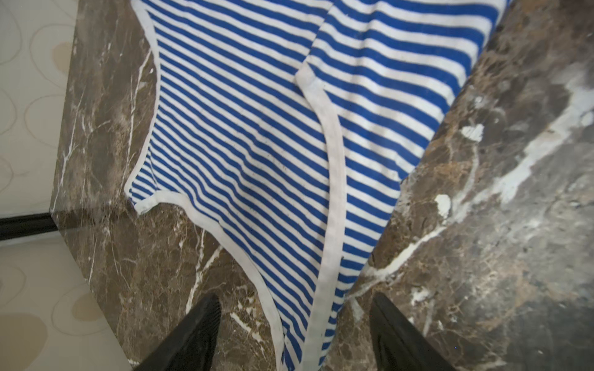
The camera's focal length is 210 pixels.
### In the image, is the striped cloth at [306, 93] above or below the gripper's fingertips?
The striped cloth at [306, 93] appears above the gripper's fingertips in the image.

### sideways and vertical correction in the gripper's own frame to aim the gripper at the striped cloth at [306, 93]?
The sideways and vertical offset from the gripper's axis to the striped cloth at [306, 93] is 9 mm right and 75 mm up.

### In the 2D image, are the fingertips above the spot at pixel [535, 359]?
Yes.

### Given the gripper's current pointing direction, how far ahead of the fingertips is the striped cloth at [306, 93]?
Depth-wise, along the approach, the striped cloth at [306, 93] lies in front of the fingers by 99 mm.

